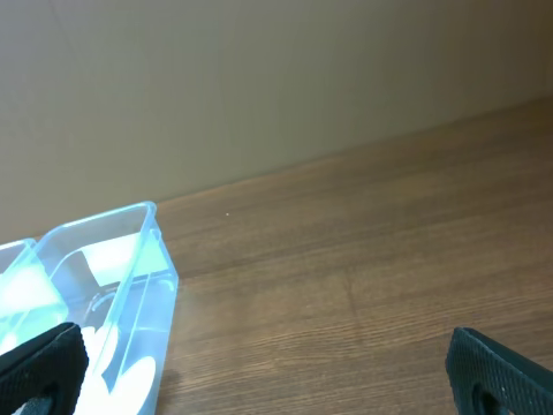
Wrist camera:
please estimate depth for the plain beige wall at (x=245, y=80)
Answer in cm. 56.7 cm
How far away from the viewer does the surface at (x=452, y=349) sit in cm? 9.5 cm
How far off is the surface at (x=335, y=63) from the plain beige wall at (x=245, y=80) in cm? 13.9 cm
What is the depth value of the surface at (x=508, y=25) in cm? 56.4 cm
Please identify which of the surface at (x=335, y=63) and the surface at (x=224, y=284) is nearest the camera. the surface at (x=224, y=284)
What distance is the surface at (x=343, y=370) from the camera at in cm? 28.6 cm
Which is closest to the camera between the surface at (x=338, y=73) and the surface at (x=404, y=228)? the surface at (x=404, y=228)
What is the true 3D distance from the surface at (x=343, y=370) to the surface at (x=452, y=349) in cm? 21.1 cm
